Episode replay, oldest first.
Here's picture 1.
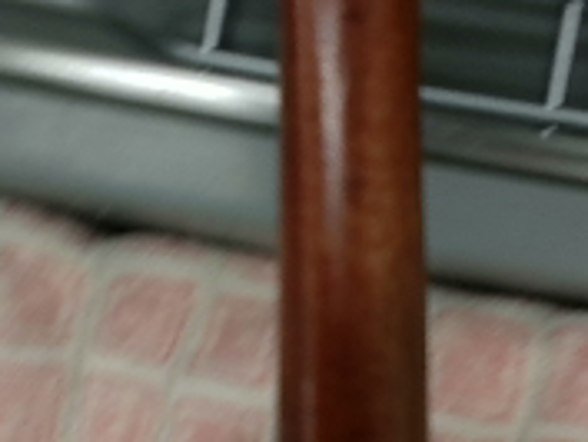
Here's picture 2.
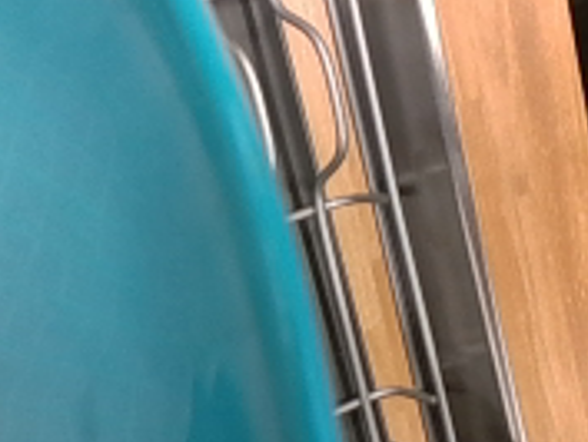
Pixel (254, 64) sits 409 mm from the camera.
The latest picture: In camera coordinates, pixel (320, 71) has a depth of 422 mm.
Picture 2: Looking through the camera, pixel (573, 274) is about 539 mm away.
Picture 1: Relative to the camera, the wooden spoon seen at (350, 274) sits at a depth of 82 mm.
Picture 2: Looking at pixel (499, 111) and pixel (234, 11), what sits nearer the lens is pixel (234, 11).
